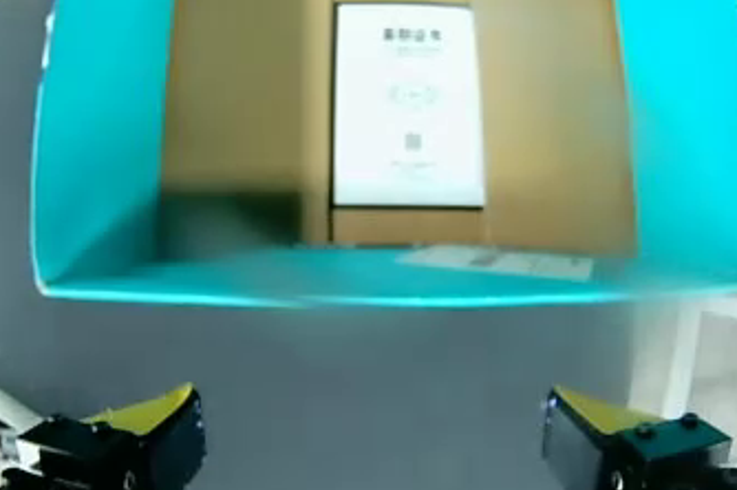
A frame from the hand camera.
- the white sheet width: 11 centimetres.
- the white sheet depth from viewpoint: 35 centimetres.
